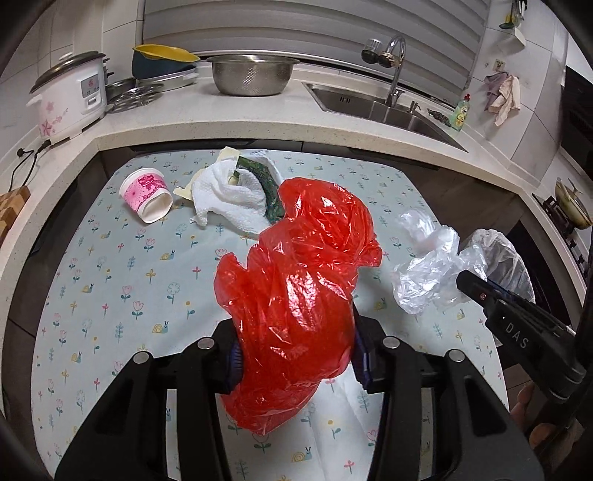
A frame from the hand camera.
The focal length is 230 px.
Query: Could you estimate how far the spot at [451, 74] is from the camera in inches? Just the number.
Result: 30.6
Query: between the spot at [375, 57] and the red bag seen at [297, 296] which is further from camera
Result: spot at [375, 57]
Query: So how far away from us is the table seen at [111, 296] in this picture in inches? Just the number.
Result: 8.2
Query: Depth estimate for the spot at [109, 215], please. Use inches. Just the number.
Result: 11.5
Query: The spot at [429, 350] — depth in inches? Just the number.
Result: 8.7
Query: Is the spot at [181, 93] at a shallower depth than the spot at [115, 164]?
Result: no
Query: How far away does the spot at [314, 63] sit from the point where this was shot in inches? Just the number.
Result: 30.6
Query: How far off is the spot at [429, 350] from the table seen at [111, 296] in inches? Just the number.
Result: 15.6
